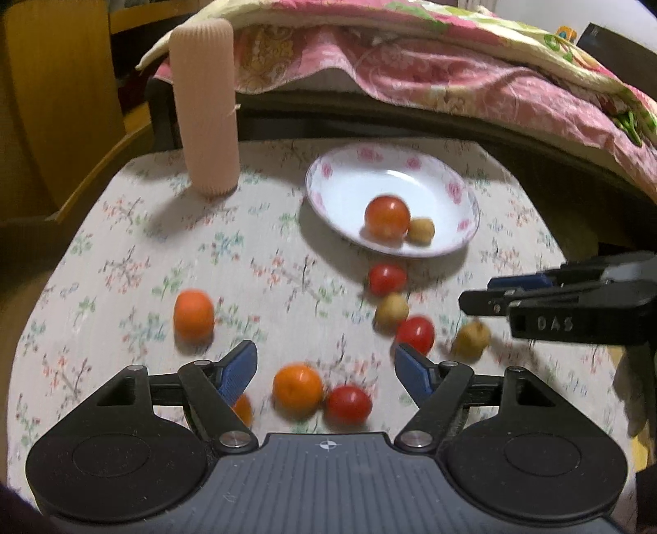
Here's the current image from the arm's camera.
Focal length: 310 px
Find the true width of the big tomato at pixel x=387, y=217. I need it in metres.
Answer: roughly 0.042 metres
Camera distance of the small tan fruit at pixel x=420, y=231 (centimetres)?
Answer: roughly 27.5 centimetres
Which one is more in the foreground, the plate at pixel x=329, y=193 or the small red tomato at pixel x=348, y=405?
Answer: the small red tomato
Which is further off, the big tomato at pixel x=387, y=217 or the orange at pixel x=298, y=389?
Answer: the big tomato
